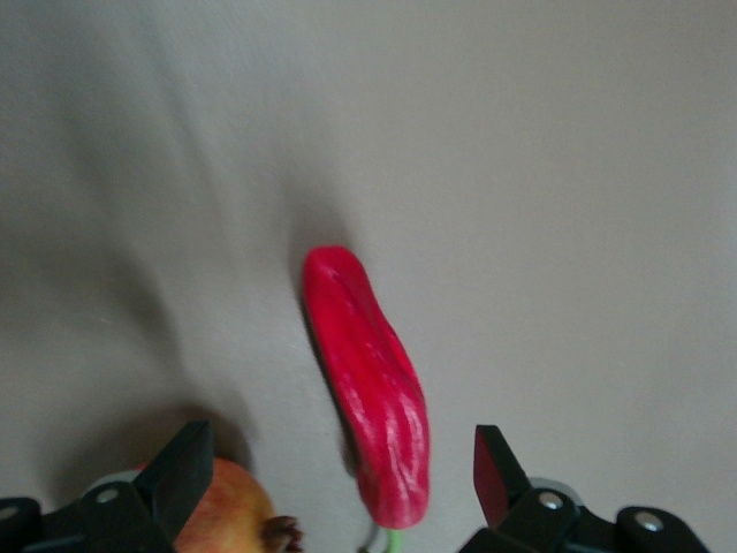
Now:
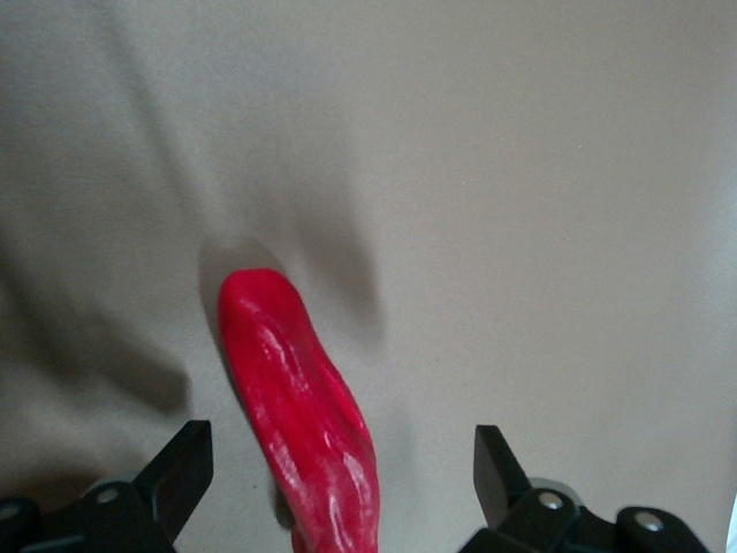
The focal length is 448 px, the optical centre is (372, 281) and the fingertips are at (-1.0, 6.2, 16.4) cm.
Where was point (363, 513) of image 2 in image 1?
[416, 446]
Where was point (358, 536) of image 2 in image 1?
[412, 466]
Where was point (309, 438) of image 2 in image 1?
[372, 379]
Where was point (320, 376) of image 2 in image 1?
[381, 331]
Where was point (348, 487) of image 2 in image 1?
[403, 422]
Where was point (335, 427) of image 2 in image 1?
[393, 372]
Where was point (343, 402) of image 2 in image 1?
[399, 354]
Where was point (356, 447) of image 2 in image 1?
[409, 389]
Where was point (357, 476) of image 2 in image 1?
[410, 413]
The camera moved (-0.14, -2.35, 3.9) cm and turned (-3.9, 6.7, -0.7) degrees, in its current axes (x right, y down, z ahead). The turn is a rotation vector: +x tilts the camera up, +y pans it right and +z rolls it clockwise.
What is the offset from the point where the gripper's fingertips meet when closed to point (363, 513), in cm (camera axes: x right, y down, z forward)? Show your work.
Same point in image 1: (416, 446)
Lens distortion: small
Corrected for the turn = (416, 446) rotated by (3.9, -6.7, 0.7) degrees = (361, 412)
Shift in y = 412 - 513 = -101 px
Pixels from centre = 412 - 281 = 131 px
Depth = (focal length * move down - pixels from centre * move ahead) / shift = (448 * (-2.35) - 131 * 3.9) / (-101) = (-1052.8 - 510.9) / (-101) = -1563.7 / (-101) = 15.5 cm
Right of the camera = (x - centre x) * depth / focal length = (363 - 372) * 15.5 / 448 = -0.3 cm
Down from the camera = (y - centre y) * depth / focal length = (513 - 281) * 15.5 / 448 = 8.0 cm
Offset = (right, down, depth) - fingertips = (-0.3, 8.0, 15.5) - (-1.0, 6.2, 16.4) = (0.7, 1.8, -0.9) cm
Between the fingers? maybe
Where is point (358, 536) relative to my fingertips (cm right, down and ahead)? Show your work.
Same point in image 1: (412, 466)
Lens distortion: small
Corrected for the turn = (412, 466) rotated by (3.9, -6.7, 0.7) degrees = (357, 431)
Shift in y = 431 - 536 = -105 px
Pixels from centre = 431 - 281 = 150 px
Depth = (focal length * move down - pixels from centre * move ahead) / shift = (448 * (-2.35) - 150 * 3.9) / (-105) = (-1052.8 - 585) / (-105) = -1637.8 / (-105) = 15.6 cm
Right of the camera = (x - centre x) * depth / focal length = (358 - 372) * 15.6 / 448 = -0.5 cm
Down from the camera = (y - centre y) * depth / focal length = (536 - 281) * 15.6 / 448 = 8.9 cm
Offset = (right, down, depth) - fingertips = (-0.5, 8.9, 15.6) - (-1.0, 6.2, 16.4) = (0.5, 2.7, -0.8) cm
Between the fingers? no
